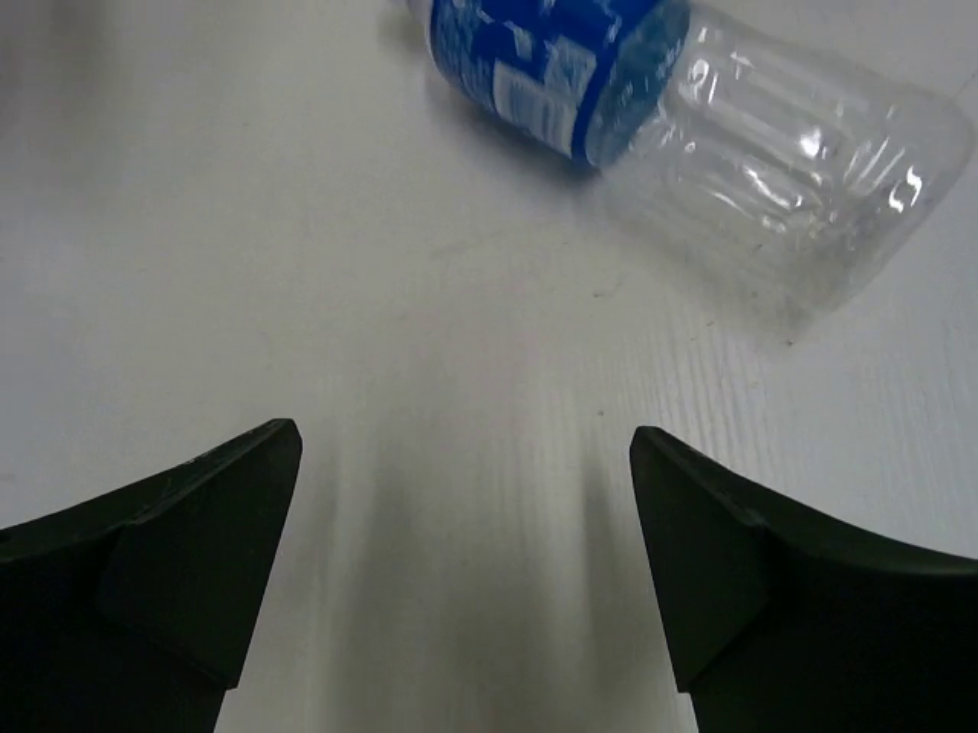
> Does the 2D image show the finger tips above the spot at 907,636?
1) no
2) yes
2
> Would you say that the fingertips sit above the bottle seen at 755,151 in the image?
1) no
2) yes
1
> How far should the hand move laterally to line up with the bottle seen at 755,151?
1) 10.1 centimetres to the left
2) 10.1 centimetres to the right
2
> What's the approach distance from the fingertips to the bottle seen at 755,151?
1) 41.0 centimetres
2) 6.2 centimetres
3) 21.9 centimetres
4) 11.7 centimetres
4
